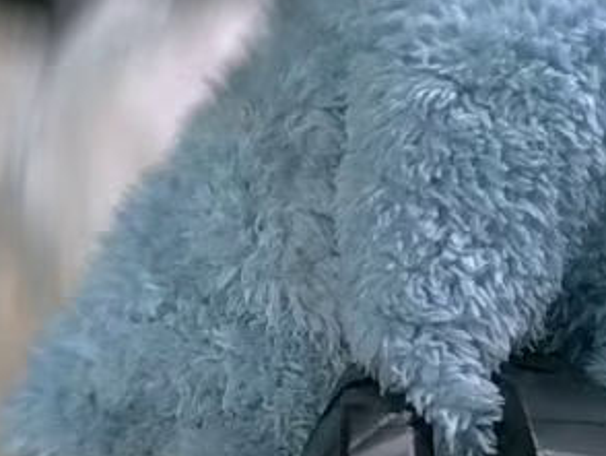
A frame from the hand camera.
straight-line distance the point at x=499, y=104 to the towel at x=413, y=217 ... 16 millimeters
camera depth of the point at x=345, y=285 ... 90 millimeters
3D dist the point at x=157, y=213 to the point at x=89, y=312 ... 15 millimeters
the towel at x=413, y=217 observed depth ... 85 millimeters
the point at x=355, y=118 observed depth ... 94 millimeters
estimated 3D distance, the point at x=604, y=413 to the point at x=355, y=118 ... 43 millimeters
